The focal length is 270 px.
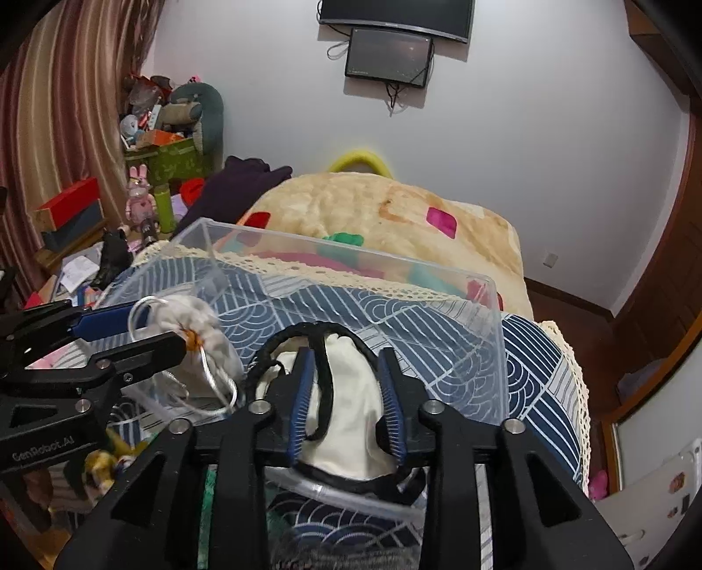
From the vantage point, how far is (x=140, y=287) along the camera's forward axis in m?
0.163

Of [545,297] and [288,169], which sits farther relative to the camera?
[545,297]

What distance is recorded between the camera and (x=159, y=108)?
1.090m

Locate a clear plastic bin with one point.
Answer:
(496, 346)

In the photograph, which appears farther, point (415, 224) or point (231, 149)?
point (231, 149)

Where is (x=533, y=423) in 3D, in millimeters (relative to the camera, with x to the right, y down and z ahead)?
(143, 99, 148)

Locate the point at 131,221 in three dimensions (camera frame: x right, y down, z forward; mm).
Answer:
(-824, -273, 795)

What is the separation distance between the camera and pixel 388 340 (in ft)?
0.737

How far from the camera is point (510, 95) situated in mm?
888

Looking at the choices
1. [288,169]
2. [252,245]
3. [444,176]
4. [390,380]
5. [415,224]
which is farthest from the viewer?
[444,176]

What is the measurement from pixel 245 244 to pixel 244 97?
1562 millimetres

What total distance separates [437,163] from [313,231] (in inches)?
40.44

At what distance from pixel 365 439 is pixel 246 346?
123mm

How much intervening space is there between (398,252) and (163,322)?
0.446 metres

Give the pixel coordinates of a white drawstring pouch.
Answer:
[198,333]

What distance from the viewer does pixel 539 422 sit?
14.8cm

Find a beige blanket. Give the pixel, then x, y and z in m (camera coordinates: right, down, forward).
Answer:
(395, 219), at (0.118, -0.164, 0.599)

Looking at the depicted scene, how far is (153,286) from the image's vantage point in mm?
177

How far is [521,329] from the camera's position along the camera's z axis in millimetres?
216

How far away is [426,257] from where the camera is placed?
1.684 ft
